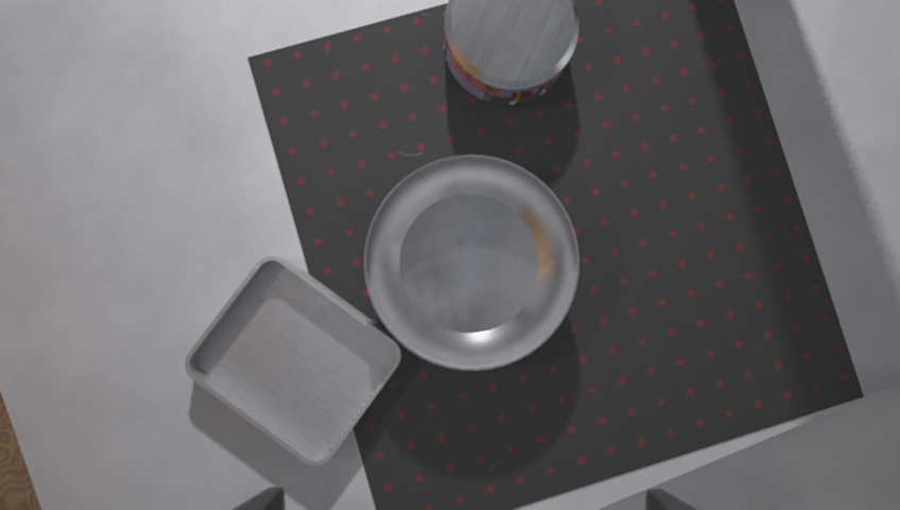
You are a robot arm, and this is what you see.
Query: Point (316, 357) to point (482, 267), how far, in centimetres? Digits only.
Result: 12.4
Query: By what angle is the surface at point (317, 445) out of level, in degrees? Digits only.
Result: 0
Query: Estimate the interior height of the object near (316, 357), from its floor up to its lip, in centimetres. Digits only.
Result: 1.2
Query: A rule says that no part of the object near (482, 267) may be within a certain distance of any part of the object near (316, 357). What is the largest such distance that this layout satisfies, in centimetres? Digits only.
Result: 1.1
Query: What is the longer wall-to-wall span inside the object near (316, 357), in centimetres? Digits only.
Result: 10.5
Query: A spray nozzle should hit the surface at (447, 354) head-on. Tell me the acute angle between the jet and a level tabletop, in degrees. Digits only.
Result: 32
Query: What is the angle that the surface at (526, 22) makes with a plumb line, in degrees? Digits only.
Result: 90
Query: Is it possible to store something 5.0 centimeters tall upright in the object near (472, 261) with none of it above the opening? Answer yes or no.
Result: No.
